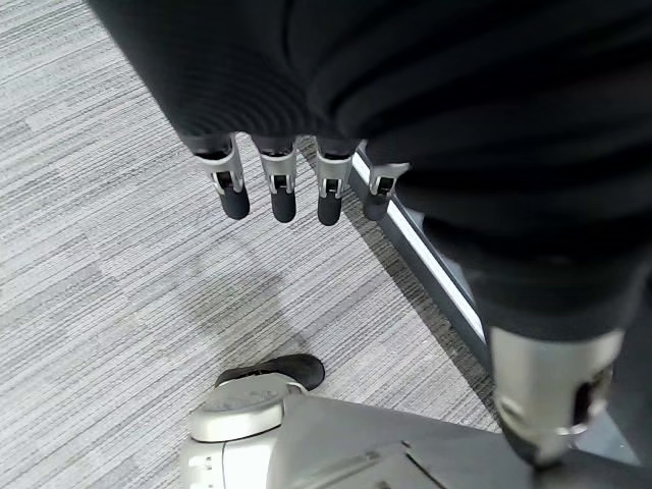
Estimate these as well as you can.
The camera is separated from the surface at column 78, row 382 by 52.5 cm.
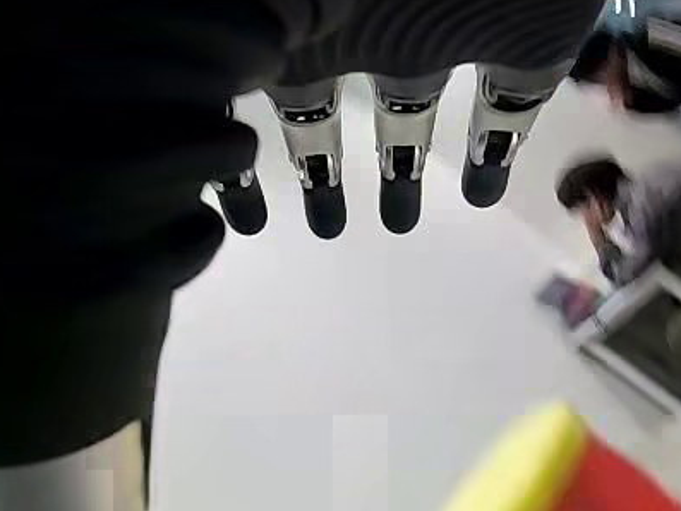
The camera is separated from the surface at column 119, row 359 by 7.0 cm.
